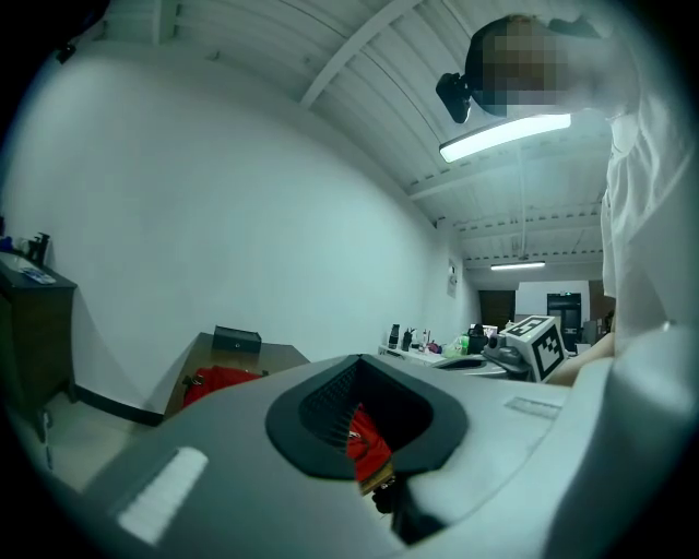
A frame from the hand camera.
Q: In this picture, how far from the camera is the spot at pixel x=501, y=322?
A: about 411.7 cm
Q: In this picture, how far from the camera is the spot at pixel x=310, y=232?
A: about 116.5 cm
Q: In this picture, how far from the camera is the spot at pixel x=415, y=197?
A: about 202.0 cm
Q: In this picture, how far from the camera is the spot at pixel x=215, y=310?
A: about 77.4 cm
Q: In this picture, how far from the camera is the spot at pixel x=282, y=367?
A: about 67.9 cm
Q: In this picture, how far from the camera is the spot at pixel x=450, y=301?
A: about 236.8 cm
